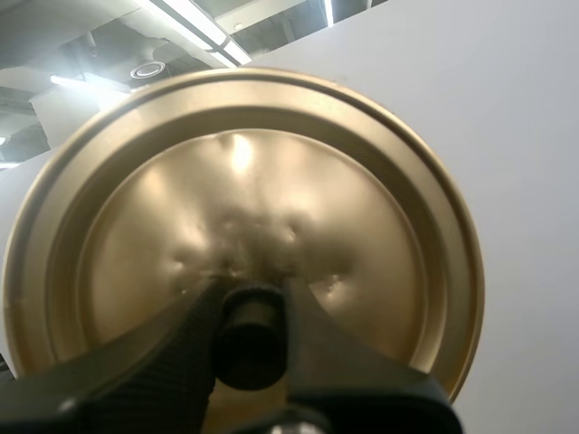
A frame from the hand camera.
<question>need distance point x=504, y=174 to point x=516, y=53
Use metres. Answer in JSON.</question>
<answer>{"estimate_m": 0.100}</answer>
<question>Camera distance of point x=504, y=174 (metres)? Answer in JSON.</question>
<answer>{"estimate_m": 0.311}</answer>
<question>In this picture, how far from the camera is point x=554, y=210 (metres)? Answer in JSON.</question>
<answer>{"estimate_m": 0.310}</answer>
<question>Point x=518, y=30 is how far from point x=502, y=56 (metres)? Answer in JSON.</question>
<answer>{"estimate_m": 0.021}</answer>
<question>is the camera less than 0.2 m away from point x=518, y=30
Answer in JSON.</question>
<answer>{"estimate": false}</answer>
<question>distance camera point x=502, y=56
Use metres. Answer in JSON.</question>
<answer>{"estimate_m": 0.285}</answer>
